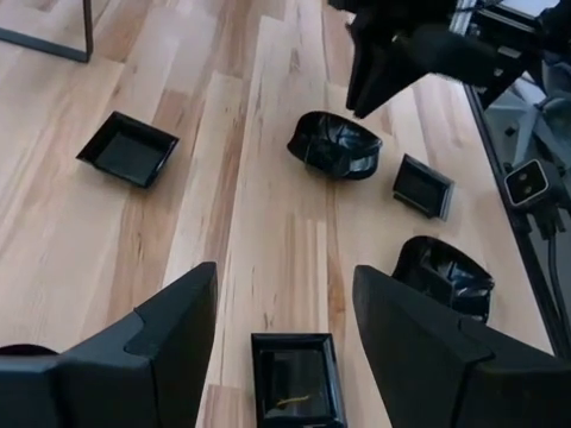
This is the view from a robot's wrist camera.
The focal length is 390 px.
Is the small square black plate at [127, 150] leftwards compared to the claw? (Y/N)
Y
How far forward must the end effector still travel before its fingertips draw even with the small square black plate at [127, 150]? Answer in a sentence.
Counting only the direction the gripper points, the small square black plate at [127, 150] is ahead of the jaw tips by 9.2 in.
